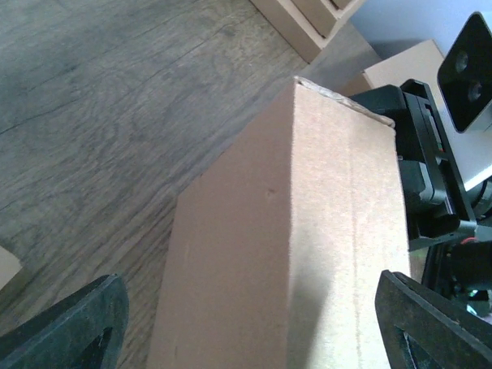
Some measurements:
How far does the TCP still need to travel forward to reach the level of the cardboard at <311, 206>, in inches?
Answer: 1.2 inches
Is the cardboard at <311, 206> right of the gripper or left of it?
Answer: right
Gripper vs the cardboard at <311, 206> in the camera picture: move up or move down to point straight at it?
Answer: up
